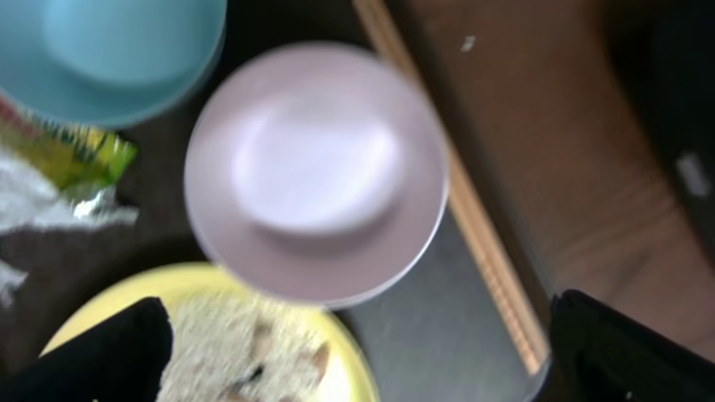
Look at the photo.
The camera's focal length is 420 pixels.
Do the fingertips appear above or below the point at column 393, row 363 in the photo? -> Above
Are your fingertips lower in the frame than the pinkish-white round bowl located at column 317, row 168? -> Yep
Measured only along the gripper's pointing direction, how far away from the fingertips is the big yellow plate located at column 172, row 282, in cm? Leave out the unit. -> 10.3
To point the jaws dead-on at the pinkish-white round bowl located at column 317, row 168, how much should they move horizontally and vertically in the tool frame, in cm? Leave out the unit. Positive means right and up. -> [-2.0, -3.2]
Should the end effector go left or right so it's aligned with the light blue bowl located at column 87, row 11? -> left
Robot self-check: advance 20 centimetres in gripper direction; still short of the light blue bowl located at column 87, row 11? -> Nope
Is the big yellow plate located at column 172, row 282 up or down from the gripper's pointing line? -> down
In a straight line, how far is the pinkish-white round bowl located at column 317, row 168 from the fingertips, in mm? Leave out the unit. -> 147
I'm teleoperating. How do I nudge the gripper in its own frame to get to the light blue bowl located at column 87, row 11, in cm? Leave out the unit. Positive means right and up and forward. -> [-14.4, 4.9, 17.1]
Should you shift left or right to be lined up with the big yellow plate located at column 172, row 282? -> left
